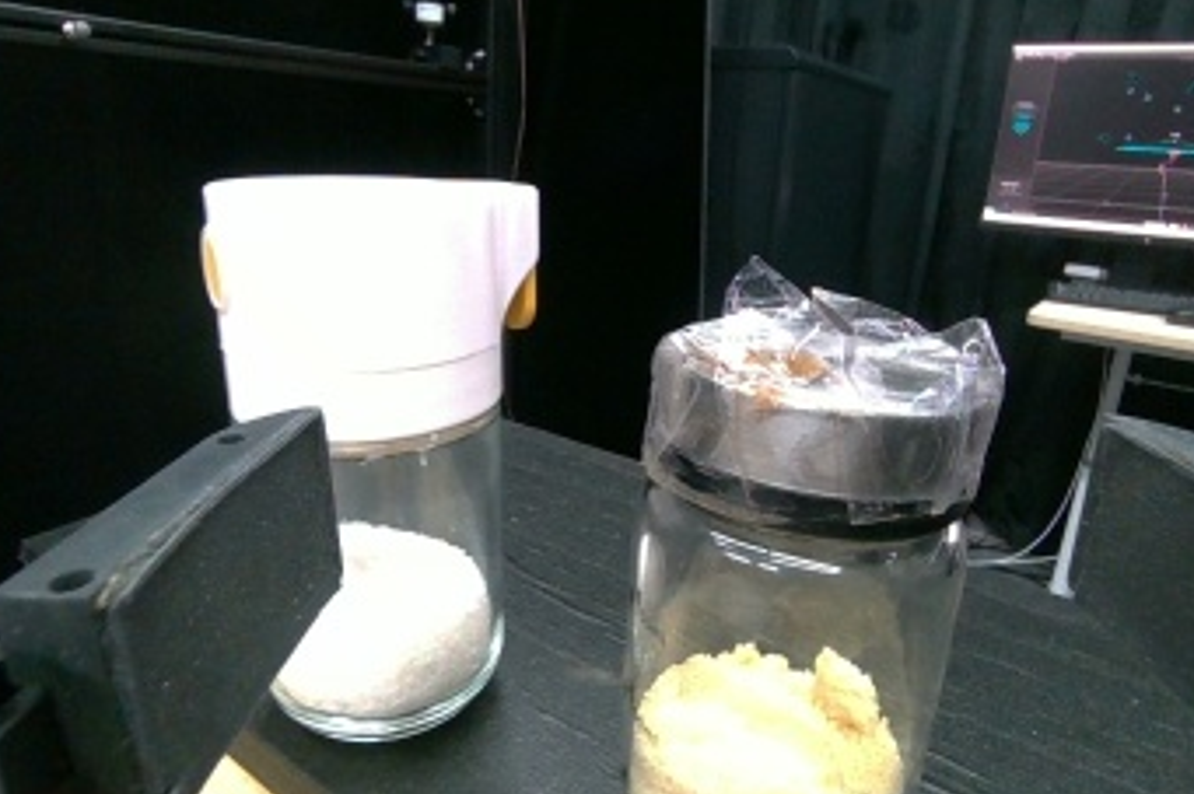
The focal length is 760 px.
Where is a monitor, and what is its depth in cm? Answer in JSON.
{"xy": [1188, 145], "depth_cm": 140.4}
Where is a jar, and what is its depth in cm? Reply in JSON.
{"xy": [393, 659], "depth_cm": 17.1}
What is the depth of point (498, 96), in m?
1.366
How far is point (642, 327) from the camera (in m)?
1.454
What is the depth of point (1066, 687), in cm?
21.4
